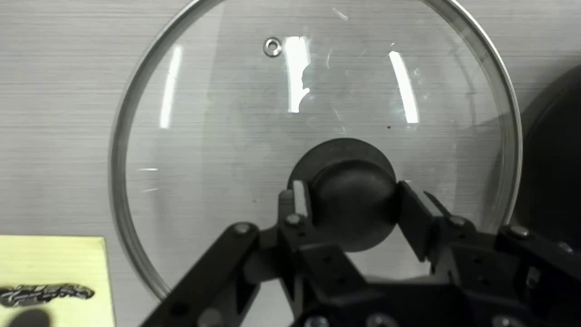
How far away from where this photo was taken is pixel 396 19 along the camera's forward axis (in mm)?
299

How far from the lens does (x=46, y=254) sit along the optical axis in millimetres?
357

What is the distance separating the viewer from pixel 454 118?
32.8 cm

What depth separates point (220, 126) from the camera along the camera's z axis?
0.326 meters

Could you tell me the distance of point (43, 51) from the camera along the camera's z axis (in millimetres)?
302

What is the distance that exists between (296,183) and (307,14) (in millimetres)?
194

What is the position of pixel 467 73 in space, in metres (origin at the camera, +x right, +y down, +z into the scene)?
(0.166, -0.086, 0.315)

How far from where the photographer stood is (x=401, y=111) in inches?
12.84

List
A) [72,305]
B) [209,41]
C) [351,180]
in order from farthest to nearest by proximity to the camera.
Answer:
1. [72,305]
2. [209,41]
3. [351,180]

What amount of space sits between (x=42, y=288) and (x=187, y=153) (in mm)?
224

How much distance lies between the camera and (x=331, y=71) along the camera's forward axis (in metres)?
0.314

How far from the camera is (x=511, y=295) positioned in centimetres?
8.3

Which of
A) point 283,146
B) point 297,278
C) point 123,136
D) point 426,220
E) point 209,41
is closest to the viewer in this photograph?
point 297,278

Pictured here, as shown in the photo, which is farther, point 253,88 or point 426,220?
point 253,88

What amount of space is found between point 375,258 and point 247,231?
0.289 meters

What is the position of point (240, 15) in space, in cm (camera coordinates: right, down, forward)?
(-4.5, -13.1, 29.3)

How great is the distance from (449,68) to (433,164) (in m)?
0.094

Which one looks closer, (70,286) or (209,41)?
(209,41)

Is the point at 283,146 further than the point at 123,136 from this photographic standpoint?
Yes

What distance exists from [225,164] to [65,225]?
18.4cm

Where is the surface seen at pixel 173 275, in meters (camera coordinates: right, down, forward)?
(-0.132, 0.123, 0.370)

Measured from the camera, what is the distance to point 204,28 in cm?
29.6

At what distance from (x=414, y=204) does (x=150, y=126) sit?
26.6 cm
